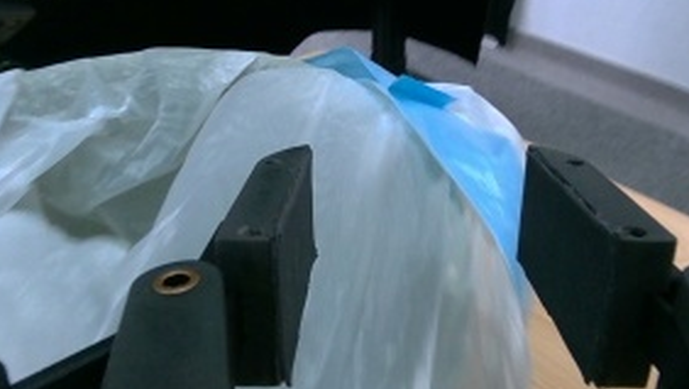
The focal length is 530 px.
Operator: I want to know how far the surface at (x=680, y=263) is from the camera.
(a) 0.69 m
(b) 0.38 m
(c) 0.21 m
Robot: b
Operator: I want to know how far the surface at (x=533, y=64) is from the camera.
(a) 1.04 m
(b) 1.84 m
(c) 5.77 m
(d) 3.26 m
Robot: b
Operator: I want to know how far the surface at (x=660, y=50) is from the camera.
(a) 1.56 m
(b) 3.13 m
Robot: a
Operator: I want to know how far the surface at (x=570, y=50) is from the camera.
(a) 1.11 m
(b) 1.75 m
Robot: b
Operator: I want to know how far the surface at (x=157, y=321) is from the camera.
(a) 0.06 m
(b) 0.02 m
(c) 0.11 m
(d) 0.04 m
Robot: a
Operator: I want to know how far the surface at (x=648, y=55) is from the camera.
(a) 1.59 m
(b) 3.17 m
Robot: a
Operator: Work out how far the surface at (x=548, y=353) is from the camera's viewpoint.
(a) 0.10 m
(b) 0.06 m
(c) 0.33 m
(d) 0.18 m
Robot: c
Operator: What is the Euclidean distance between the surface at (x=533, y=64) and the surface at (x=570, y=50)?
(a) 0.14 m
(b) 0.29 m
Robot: a
